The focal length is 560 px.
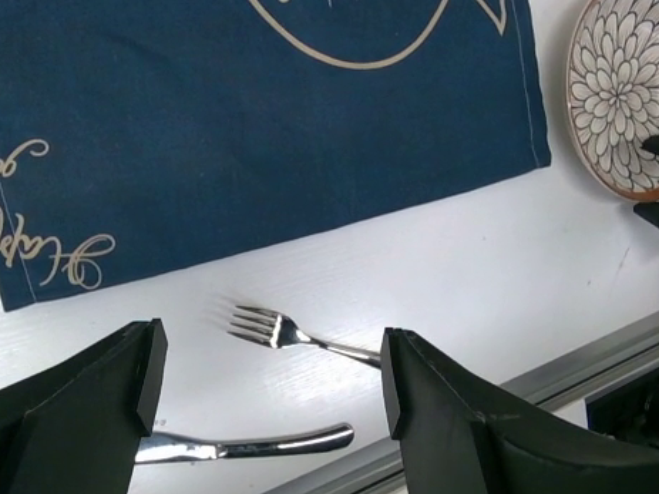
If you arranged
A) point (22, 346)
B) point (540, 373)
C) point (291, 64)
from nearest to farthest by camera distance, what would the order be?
point (22, 346)
point (291, 64)
point (540, 373)

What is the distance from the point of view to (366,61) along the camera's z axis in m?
0.438

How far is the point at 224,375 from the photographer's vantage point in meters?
0.397

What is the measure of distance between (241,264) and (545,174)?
303 mm

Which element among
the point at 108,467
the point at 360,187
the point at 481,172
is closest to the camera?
the point at 108,467

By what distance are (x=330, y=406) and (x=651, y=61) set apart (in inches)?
18.07

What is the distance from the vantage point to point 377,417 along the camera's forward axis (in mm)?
459

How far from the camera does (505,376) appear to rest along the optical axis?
522mm

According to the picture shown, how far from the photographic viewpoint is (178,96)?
1.227 ft

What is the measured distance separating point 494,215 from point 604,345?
200 millimetres

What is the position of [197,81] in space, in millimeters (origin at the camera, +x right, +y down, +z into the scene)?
(-90, -112, 380)

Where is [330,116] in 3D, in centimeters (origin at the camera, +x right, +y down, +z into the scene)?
(0.0, -9.8, 42.6)

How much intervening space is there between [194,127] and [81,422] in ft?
1.010

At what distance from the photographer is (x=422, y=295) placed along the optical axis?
1.555ft

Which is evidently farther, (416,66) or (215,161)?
(416,66)

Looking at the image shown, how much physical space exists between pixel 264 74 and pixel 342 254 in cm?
14.4

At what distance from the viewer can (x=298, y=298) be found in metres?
0.422

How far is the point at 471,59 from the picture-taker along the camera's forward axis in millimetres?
484

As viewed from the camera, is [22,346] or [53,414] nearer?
[53,414]

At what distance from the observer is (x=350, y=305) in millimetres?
443

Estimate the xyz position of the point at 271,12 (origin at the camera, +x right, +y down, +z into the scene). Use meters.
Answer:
(-0.042, -0.166, 0.402)

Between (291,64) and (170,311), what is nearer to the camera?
(170,311)

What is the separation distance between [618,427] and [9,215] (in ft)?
1.930
